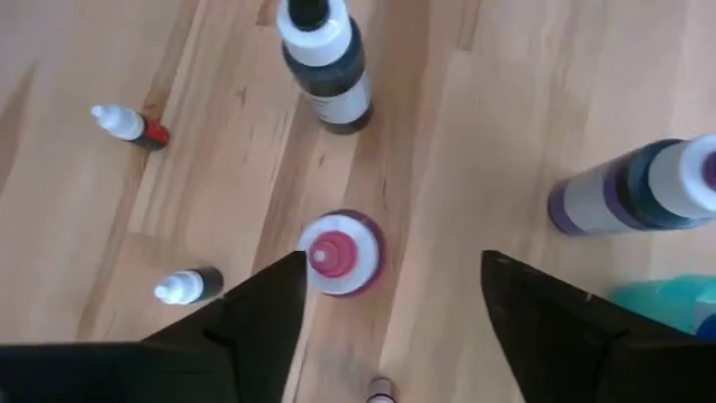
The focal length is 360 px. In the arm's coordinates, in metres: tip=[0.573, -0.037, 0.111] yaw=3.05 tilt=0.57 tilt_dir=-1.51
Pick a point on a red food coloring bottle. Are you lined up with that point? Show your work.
Red food coloring bottle: pixel (339, 252)
Going straight down, the gripper lands at: (397, 271)
Offset right in the image ≈ -0.019 m
Offset up in the image ≈ 0.004 m
Image right, in the arm's axes = (cos(yaw), sin(yaw)) = (cos(3.05), sin(3.05)) = (-0.996, 0.091)
Image up, in the arm's axes = (-sin(yaw), cos(yaw)) = (-0.091, -0.996)
Move = offset right × image right + offset up × image up = -0.019 × (-0.996, 0.091) + 0.004 × (-0.091, -0.996) = (0.019, -0.006) m
New position = tip + move = (0.573, -0.037) + (0.019, -0.006) = (0.592, -0.043) m
Distance to move = √(0.019² + (-0.006)²) = 0.01992 m
Lined up (within 0.02 m)? 0.01992 < 0.02, so yes
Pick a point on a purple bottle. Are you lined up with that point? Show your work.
Purple bottle: pixel (638, 184)
Going straight down, the gripper lands at: (397, 271)
Offset right in the image ≈ 0.091 m
Offset up in the image ≈ 0.031 m
Image right, in the arm's axes = (cos(yaw), sin(yaw)) = (cos(3.05), sin(3.05)) = (-0.996, 0.091)
Image up, in the arm's axes = (-sin(yaw), cos(yaw)) = (-0.091, -0.996)
Move = offset right × image right + offset up × image up = 0.091 × (-0.996, 0.091) + 0.031 × (-0.091, -0.996) = (-0.093, -0.023) m
New position = tip + move = (0.573, -0.037) + (-0.093, -0.023) = (0.480, -0.060) m
Distance to move = √((-0.093)² + (-0.023)²) = 0.096 m
Lined up (within 0.02 m)? 0.096 ≥ 0.02, so no
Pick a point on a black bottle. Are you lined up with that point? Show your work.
Black bottle: pixel (324, 62)
Going straight down, the gripper lands at: (397, 271)
Offset right in the image ≈ -0.028 m
Offset up in the image ≈ 0.080 m
Image right, in the arm's axes = (cos(yaw), sin(yaw)) = (cos(3.05), sin(3.05)) = (-0.996, 0.091)
Image up, in the arm's axes = (-sin(yaw), cos(yaw)) = (-0.091, -0.996)
Move = offset right × image right + offset up × image up = -0.028 × (-0.996, 0.091) + 0.080 × (-0.091, -0.996) = (0.021, -0.082) m
New position = tip + move = (0.573, -0.037) + (0.021, -0.082) = (0.594, -0.119) m
Distance to move = √(0.021² + (-0.082)²) = 0.085 m
Lined up (within 0.02 m)? 0.085 ≥ 0.02, so no
